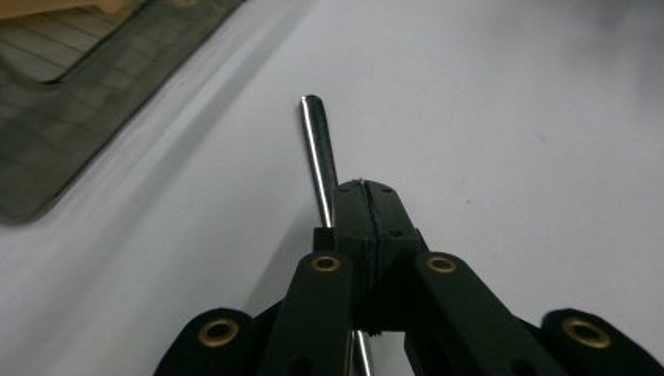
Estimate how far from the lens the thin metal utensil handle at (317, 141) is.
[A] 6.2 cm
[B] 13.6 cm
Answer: B
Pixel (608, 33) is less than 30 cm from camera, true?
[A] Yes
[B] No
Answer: A
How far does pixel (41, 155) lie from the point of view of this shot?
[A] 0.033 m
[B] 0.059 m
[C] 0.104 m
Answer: C
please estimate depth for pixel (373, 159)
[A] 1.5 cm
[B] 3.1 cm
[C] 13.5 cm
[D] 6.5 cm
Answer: C
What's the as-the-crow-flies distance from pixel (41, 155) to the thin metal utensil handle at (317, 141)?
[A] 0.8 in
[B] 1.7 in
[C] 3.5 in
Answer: C
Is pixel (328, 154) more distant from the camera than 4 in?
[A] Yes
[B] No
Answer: A
